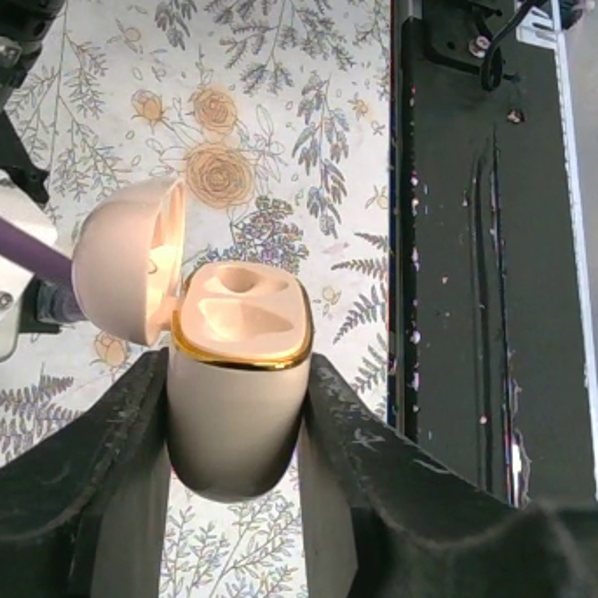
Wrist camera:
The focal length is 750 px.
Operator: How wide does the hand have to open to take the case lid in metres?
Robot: Probably around 0.017 meters.
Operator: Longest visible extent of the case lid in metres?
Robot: I'd say 0.024 meters.
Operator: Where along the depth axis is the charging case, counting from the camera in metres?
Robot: Roughly 0.115 meters.
